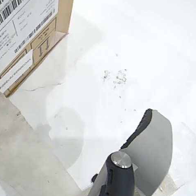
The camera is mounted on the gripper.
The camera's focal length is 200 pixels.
The estimated depth of point x=121, y=1 from the camera is 25 cm.
From the viewpoint of this photo, point x=192, y=6 is 27 cm away.
Point x=107, y=23 appears at a camera distance of 24 cm.
The picture puts point x=92, y=25 at a depth of 24 cm.
From where the picture was taken, point x=100, y=138 is about 21 cm away.
Point x=163, y=108 sits 23 cm from the camera.
The z-distance from the camera to point x=183, y=101 is 24 cm.
